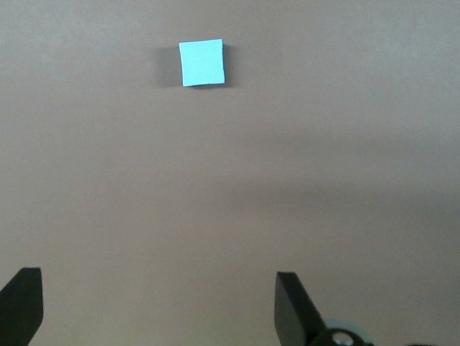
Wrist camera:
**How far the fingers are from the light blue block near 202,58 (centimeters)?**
42.8 centimetres.

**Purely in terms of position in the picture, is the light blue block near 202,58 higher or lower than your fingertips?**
Higher.

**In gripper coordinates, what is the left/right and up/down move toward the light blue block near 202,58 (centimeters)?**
3.6 centimetres to the right, 14.7 centimetres up.

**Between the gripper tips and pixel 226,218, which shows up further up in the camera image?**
Pixel 226,218.

